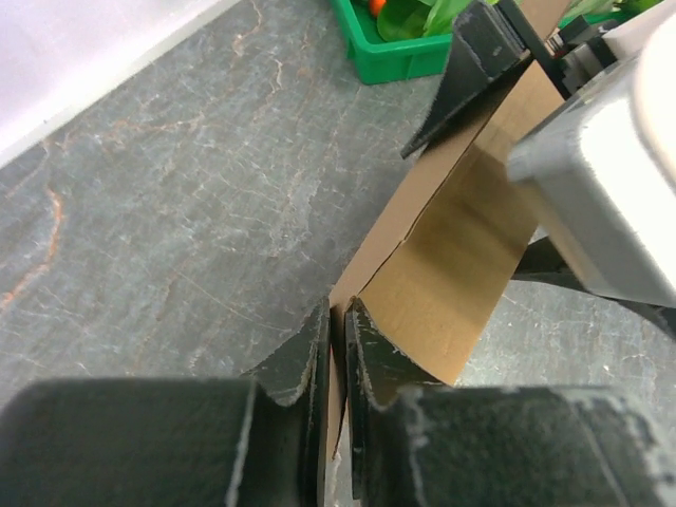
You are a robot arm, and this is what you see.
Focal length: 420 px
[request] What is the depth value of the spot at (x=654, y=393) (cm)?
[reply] 37.8 centimeters.
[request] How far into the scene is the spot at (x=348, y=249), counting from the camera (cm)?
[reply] 40.5 centimeters.
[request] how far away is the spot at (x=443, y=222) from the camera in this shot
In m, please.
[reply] 0.194 meters.
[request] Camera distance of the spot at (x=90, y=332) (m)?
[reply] 0.354 meters.
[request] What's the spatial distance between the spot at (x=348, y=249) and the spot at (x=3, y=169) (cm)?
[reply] 34.9 centimeters.
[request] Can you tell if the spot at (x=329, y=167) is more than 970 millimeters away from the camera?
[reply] No.
